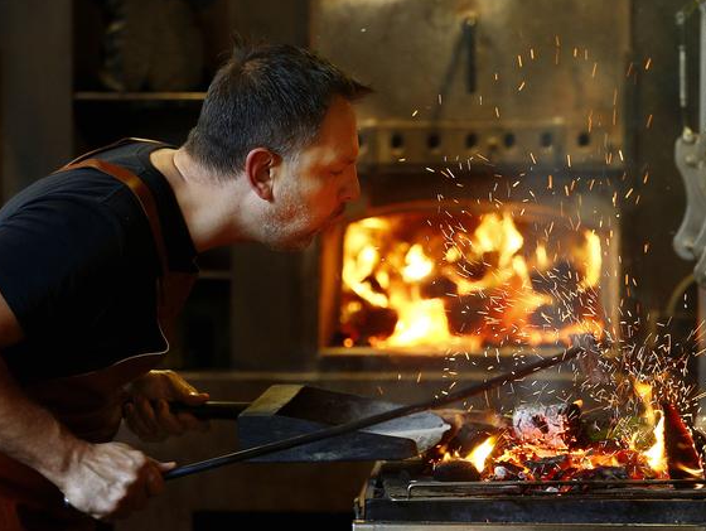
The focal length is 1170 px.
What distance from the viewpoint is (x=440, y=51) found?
4.73 metres

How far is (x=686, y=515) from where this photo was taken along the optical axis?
95.7 inches

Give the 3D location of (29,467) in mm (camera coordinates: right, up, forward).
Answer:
(-664, -414, 2409)

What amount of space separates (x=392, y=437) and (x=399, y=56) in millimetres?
2583

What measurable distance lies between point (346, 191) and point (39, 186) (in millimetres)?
659

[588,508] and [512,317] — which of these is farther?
[512,317]

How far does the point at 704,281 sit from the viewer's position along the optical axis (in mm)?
3170

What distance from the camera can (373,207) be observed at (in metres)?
4.79

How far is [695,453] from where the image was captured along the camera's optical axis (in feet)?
8.83

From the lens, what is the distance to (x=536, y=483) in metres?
2.45

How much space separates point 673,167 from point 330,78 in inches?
99.6

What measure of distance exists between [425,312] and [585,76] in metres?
1.14

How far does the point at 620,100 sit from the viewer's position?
4674mm

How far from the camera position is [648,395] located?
114 inches

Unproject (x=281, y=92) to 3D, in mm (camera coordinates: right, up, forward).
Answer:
(-151, 366, 2496)

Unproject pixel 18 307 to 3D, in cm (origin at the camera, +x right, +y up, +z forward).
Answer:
(-62, -8, 218)

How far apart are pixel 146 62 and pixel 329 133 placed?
255 cm

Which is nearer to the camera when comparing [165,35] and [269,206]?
[269,206]

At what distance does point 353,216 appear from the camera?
4796 mm

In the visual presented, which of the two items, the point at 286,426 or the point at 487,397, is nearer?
the point at 286,426

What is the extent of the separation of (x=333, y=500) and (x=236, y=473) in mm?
408
